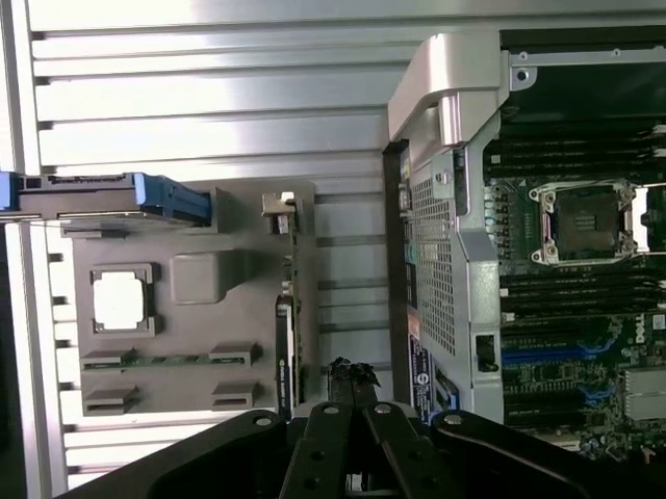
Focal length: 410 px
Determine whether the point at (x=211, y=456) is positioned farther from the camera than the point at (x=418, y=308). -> No.
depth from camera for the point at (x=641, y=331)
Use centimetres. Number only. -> 37.1
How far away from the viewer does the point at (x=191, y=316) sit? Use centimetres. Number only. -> 37.1
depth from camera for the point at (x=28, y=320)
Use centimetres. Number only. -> 37.3
